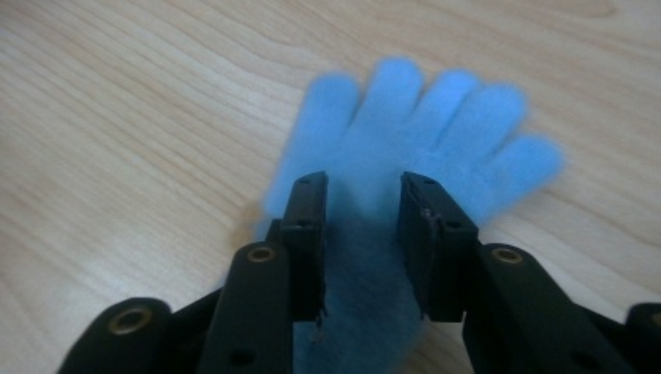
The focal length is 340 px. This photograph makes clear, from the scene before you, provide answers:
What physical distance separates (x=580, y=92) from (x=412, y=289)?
0.110 m

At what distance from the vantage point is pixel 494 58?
0.140 m

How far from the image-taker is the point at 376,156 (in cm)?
11.0

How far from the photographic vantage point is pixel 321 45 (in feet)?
0.473

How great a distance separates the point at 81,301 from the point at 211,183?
5.7cm

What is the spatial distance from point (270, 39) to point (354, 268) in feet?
0.347

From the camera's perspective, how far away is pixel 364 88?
0.134 meters

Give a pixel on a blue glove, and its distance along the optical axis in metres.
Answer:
(404,147), 0.111 metres

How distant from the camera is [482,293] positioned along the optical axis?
0.212 feet

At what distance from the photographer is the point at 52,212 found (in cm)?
12.2

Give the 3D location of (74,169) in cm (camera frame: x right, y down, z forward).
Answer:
(-9.7, -0.7, 12.8)

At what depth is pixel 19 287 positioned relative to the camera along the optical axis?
4.49 inches

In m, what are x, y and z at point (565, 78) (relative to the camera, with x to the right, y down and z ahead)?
(0.096, -0.044, 0.136)

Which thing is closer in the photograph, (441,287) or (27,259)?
(441,287)

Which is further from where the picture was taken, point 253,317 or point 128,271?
point 128,271

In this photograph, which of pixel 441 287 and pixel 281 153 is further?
pixel 281 153

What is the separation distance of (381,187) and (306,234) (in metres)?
0.038

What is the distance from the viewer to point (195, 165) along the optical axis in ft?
0.417
